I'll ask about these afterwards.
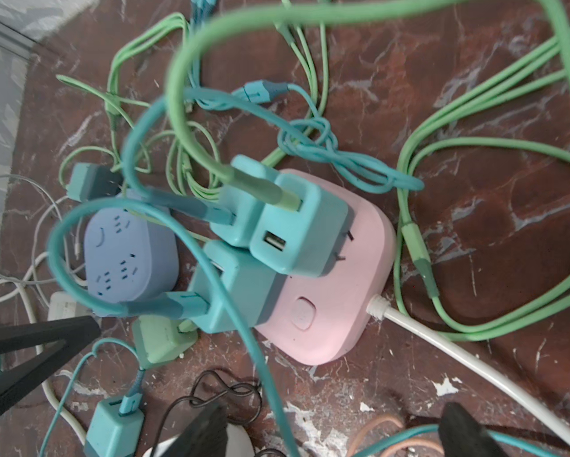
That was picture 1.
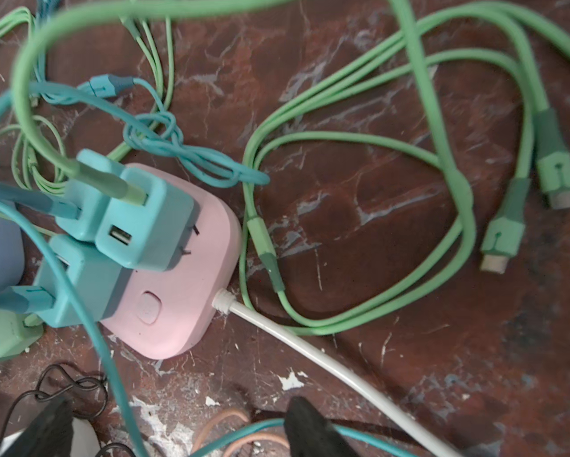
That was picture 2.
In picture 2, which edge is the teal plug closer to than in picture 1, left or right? left
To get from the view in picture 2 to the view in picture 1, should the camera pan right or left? left
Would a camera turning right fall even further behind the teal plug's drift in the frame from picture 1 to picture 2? yes
